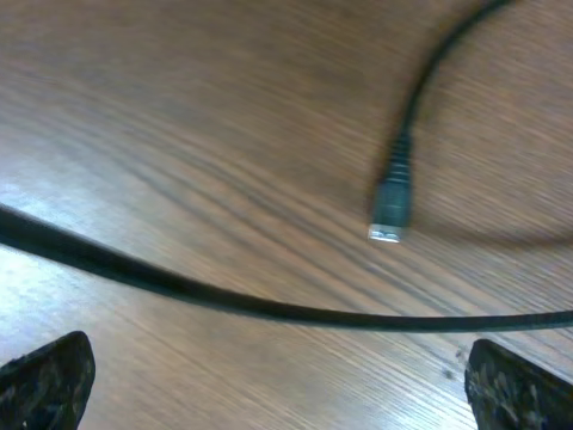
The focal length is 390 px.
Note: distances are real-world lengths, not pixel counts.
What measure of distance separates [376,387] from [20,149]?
0.739ft

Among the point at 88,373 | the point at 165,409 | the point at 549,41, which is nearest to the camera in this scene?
the point at 88,373

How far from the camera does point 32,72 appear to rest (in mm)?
205

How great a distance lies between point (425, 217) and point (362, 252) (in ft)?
0.104

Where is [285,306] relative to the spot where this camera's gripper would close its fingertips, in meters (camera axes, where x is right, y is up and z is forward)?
(0.001, -0.010, 0.094)

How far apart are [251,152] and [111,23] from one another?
0.098 meters

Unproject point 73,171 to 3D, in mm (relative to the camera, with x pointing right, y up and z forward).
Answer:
(-114, 23, 206)

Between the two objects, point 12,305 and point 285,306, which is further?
point 12,305

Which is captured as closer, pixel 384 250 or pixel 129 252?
pixel 384 250

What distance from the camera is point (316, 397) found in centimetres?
19.0

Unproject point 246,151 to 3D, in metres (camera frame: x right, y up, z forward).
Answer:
(-0.019, 0.031, 0.185)

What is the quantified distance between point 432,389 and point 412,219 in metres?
0.080

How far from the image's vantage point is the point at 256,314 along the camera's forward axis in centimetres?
19.2

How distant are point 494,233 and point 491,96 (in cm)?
5.8

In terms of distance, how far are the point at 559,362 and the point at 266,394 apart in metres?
0.133

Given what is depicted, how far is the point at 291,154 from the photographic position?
7.11 inches

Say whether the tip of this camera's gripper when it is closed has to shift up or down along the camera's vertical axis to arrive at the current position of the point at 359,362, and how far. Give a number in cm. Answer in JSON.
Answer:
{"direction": "down", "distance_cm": 3.5}

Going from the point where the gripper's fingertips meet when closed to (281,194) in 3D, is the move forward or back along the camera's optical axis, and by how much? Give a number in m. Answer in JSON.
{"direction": "forward", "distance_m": 0.089}

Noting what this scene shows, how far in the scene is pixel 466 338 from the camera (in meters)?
0.173

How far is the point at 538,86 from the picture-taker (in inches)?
6.17

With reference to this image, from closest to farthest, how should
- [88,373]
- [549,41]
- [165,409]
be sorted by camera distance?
[88,373] → [549,41] → [165,409]

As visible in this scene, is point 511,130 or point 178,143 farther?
point 178,143

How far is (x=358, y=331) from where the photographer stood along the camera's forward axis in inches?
7.18

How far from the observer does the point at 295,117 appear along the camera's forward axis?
17.8cm

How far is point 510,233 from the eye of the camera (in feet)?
0.539

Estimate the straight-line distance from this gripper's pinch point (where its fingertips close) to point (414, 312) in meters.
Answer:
0.101

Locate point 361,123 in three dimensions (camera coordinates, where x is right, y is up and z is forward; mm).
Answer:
(33, 41, 173)
